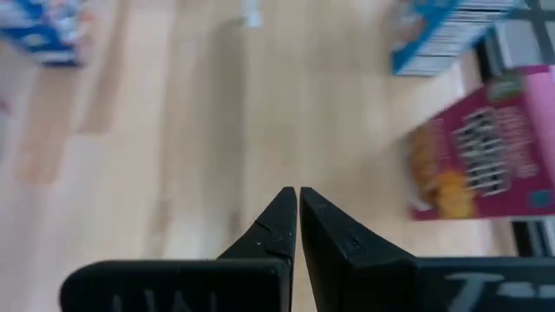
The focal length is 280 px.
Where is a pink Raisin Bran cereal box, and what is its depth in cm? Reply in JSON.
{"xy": [480, 151], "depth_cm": 16.0}
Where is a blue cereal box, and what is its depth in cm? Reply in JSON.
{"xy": [440, 26], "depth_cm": 20.1}
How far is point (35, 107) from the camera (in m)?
0.289
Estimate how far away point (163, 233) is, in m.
0.264
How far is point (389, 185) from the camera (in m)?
0.241
